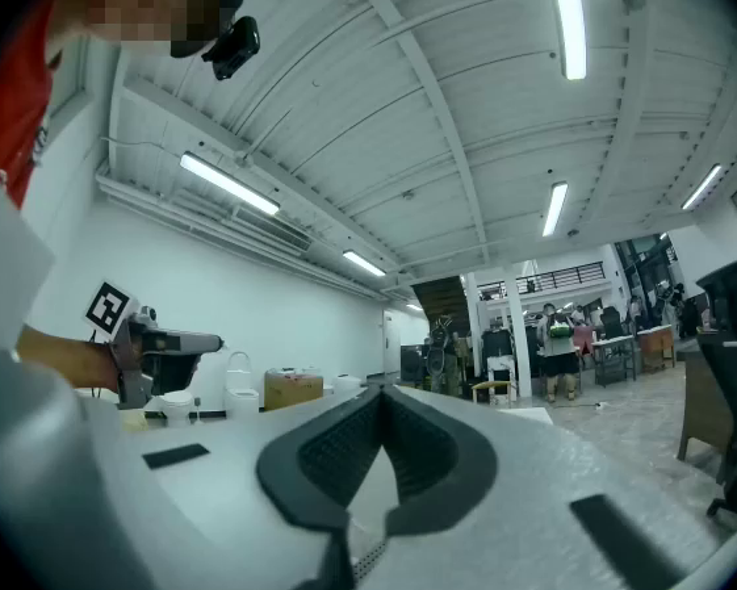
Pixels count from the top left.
How far does the spot at pixel column 436, row 284 lie from the point of view of this shot? Round it. Spell it out.
Answer: four hundred eighty-five centimetres
Tell me if the spot at pixel column 516, row 351 is nearer to the camera than 500 centimetres.
Answer: yes
How far into the scene is the spot at pixel column 213, row 396, counting from the camera? Round it. Spell it out.
Answer: two hundred thirty-four centimetres
Find the distance between the spot at pixel column 220, row 230 and the camera. Round it. Spell it out.
Answer: two hundred thirty-nine centimetres
What is the direct line distance between the spot at pixel column 360, row 360 and the spot at pixel column 251, row 234? Round it. Spell it out.
Answer: three hundred seventy-eight centimetres
What's the depth of the spot at pixel column 251, row 234 in this frame? Round it. Spell it out.
Answer: two hundred sixty-eight centimetres
Give me the range from the camera to the spot at pixel column 298, row 154. Round it. Spell it out.
Answer: one hundred seventy-three centimetres
